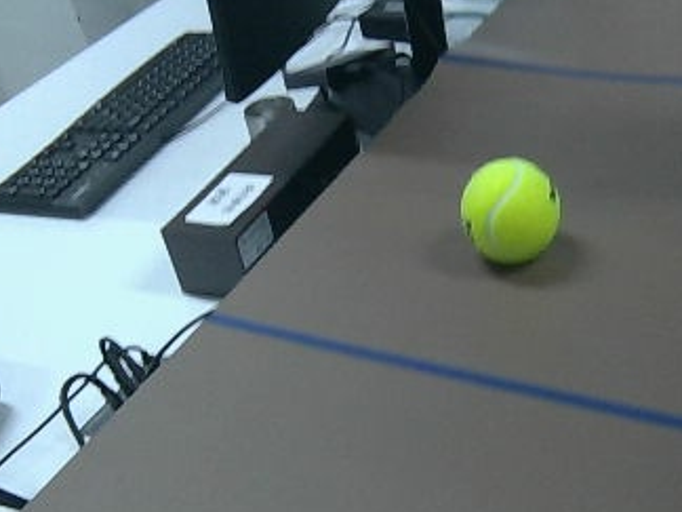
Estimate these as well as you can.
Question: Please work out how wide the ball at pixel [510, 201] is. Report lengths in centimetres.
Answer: 6.5cm, roughly.

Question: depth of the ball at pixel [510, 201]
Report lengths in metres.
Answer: 0.644m or so.

